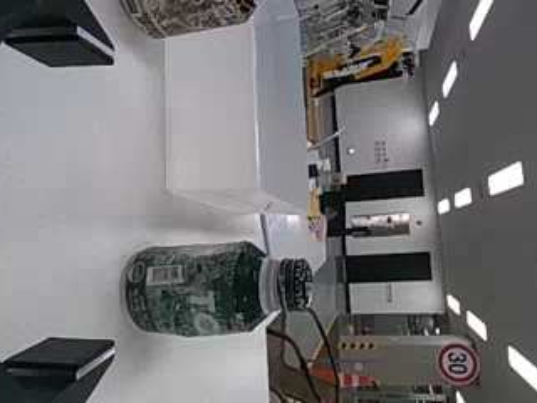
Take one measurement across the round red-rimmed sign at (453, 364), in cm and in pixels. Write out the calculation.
Actual size ≈ 43.8 cm
Edge pixels: (438, 364), (479, 364)
Size in pixels = 479 − 438 = 41 px
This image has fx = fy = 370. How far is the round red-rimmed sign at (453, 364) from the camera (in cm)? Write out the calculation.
Depth = focal length × actual size ÷ size in pixels = 370 × 43.8 ÷ 41 = 395.3 cm
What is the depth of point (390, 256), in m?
9.30
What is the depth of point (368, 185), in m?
9.39
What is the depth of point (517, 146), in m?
4.40
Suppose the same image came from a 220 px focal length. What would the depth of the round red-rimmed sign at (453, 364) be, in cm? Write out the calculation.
Depth = focal length × actual size ÷ size in pixels = 220 × 43.8 ÷ 41 = 235.0 cm
